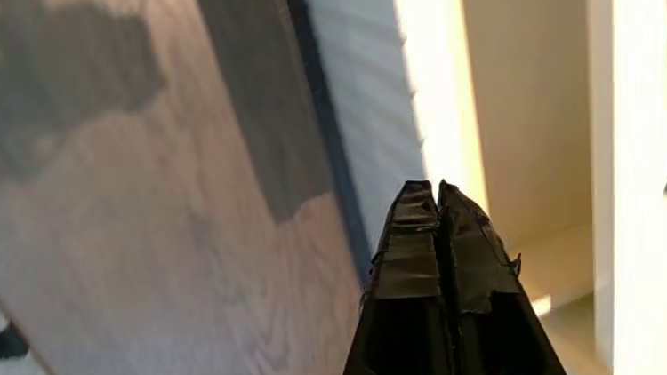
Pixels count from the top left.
The surface at (659, 155) is at a depth of 28.8 cm.
The surface at (206, 270) is at a depth of 69.9 cm.
The surface at (39, 373) is at a depth of 67.6 cm.
The surface at (348, 285) is at a depth of 76.5 cm.
The surface at (640, 30) is at a depth of 25.8 cm.
